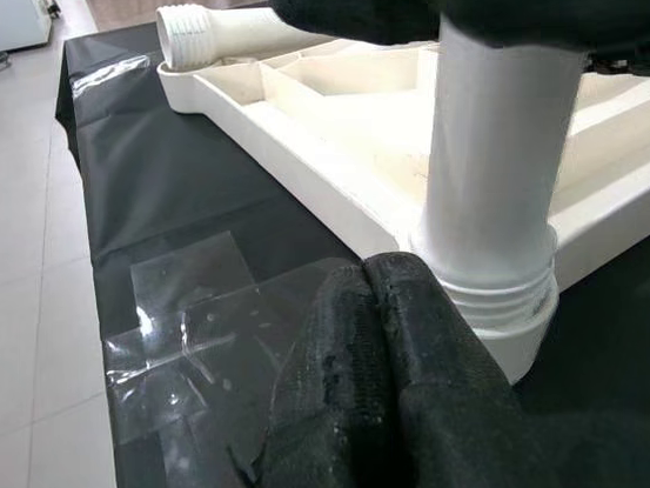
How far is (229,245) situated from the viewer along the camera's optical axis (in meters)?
0.254

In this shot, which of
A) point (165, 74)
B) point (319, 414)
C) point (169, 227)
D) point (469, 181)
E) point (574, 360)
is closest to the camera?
point (319, 414)

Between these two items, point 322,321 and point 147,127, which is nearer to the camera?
point 322,321

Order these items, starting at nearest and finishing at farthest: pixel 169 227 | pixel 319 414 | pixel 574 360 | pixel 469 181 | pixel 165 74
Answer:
pixel 319 414 → pixel 469 181 → pixel 574 360 → pixel 169 227 → pixel 165 74

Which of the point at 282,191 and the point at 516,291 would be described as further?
the point at 282,191

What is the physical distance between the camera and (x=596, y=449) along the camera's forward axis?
0.150 metres

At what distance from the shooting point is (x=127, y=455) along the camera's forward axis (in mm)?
170

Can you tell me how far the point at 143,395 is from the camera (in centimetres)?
18.8

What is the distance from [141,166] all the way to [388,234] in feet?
0.691

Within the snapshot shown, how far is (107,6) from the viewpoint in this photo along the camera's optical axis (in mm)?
1077

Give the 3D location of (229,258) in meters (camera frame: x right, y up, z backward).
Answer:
(-0.049, -0.007, -0.247)

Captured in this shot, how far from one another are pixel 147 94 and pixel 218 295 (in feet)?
0.913

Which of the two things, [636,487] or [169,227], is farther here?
[169,227]

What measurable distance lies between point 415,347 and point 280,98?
307mm

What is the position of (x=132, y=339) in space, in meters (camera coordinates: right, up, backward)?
(-0.084, -0.042, -0.211)

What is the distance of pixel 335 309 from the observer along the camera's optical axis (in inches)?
2.87

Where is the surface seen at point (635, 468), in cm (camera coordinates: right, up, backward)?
(9.6, -7.0, -14.5)

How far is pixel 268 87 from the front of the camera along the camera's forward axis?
0.352 m

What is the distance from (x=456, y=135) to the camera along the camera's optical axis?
0.117m

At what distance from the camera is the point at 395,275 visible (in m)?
0.079

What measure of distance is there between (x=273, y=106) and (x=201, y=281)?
172 mm

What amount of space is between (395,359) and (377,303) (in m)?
0.012
